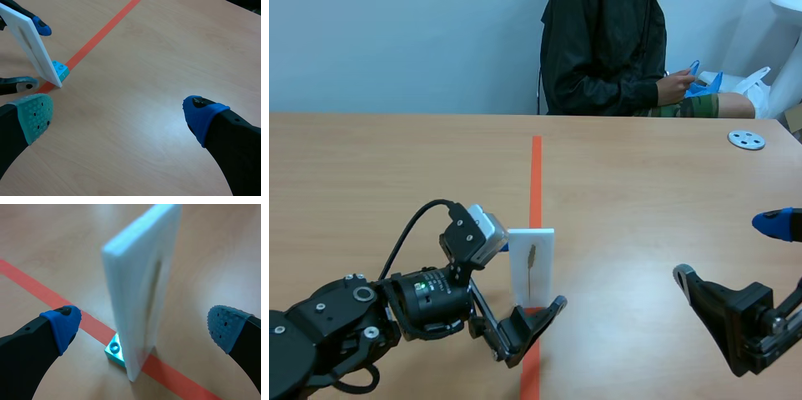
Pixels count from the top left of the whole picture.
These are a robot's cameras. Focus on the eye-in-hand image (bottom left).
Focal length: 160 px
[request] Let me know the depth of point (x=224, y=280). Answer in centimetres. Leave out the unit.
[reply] 22.9
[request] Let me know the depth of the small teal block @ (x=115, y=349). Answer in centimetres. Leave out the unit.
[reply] 15.1
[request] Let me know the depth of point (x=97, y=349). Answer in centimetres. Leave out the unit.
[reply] 17.2
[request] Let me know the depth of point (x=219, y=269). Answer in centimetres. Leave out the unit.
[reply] 24.2
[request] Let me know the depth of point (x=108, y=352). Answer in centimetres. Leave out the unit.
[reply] 15.0
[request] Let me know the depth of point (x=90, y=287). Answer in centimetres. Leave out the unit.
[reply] 22.2
